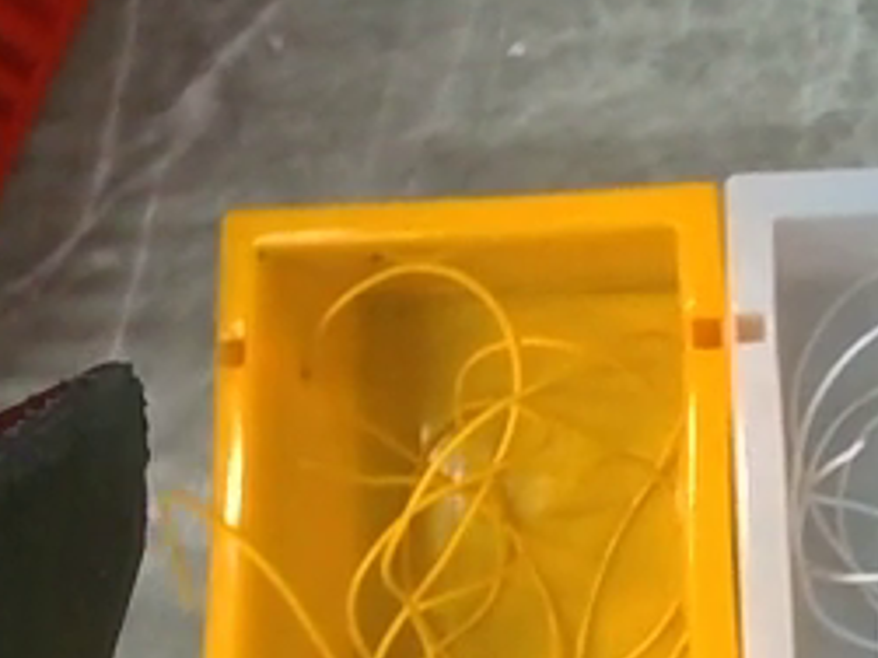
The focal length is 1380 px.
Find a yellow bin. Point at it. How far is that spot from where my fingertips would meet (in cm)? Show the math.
Where the fingertips would meet: pixel (540, 402), depth ≈ 14.9 cm
Yellow bin: pixel (536, 624), depth ≈ 37.3 cm
Forward = object depth − fingertip depth = 37.3 − 14.9 = 22.4 cm
Right of the fingertips ≈ -0.9 cm
Down from the fingertips ≈ 8.8 cm
Total distance = √(forward² + right² + down²) = √(22.4² + (-0.9)² + 8.8²) = 24.1 cm
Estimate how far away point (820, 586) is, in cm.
36.4
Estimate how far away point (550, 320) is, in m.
0.386
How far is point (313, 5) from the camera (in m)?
0.427
